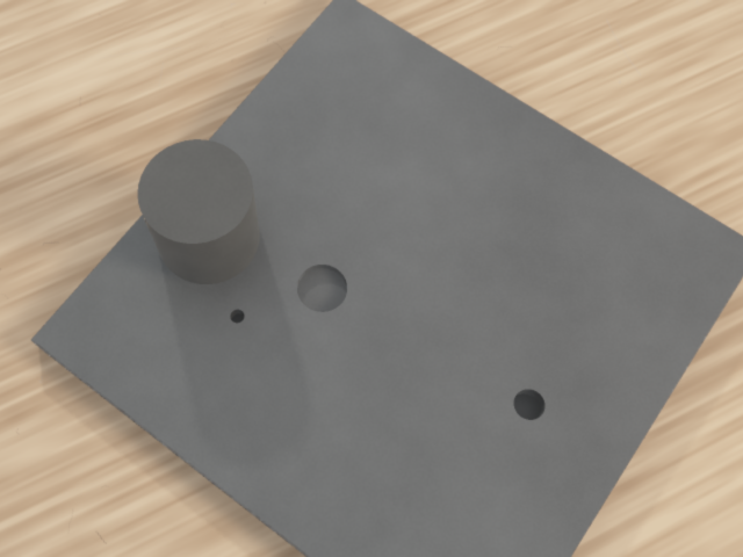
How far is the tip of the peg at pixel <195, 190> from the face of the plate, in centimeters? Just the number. 3.6
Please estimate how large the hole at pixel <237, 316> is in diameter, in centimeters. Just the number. 0.5
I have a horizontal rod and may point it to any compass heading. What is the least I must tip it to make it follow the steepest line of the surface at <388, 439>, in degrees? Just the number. 0
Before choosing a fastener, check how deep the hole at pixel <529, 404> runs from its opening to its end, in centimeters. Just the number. 0.8
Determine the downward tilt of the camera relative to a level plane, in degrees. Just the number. 69
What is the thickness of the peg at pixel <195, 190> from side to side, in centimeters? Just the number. 3.6
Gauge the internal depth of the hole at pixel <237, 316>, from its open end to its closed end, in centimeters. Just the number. 0.5
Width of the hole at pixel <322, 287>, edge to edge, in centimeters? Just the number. 1.7
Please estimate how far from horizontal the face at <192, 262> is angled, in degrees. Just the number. 90
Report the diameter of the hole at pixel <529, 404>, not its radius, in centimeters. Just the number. 1.0
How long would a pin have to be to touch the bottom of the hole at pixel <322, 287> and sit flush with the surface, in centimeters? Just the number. 0.4
